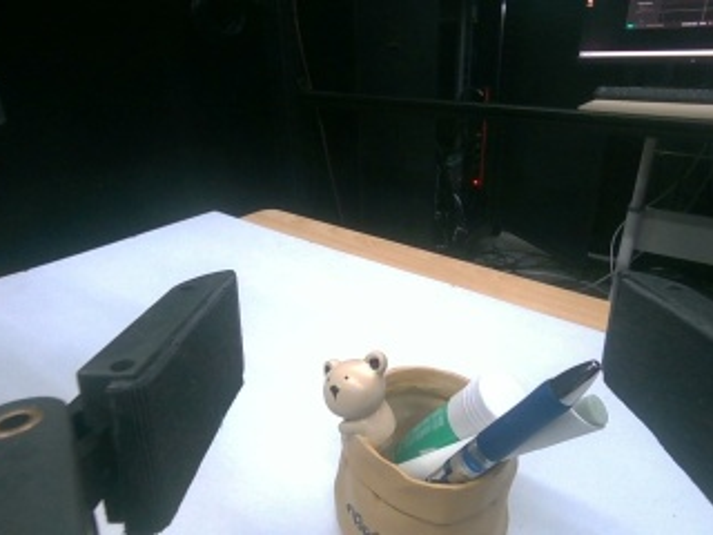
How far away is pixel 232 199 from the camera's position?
57.66 inches

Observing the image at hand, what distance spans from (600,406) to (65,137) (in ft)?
4.01

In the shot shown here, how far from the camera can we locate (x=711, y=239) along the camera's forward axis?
1473 mm

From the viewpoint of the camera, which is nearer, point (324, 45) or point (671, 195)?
point (324, 45)

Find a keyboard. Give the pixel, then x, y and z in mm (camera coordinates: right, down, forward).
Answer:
(689, 96), at (874, -447, 1228)

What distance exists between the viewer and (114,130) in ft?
3.81

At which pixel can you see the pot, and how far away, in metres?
[424,487], 0.182 metres

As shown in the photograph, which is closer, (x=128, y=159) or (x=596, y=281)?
(x=128, y=159)

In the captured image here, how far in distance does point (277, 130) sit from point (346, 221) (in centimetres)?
37.2

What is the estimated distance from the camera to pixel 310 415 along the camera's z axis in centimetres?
32.6

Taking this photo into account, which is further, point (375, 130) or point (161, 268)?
point (375, 130)

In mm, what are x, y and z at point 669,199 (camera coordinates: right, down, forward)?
(1170, -254, 1755)

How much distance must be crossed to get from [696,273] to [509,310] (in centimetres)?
187.4

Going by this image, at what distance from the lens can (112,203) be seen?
1.19m

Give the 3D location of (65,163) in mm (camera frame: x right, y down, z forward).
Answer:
(-648, -232, 1095)

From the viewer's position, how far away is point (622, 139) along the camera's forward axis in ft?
5.30

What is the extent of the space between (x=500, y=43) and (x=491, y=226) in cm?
77.3

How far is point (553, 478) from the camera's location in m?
0.27

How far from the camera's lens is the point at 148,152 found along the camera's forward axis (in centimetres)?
123.6
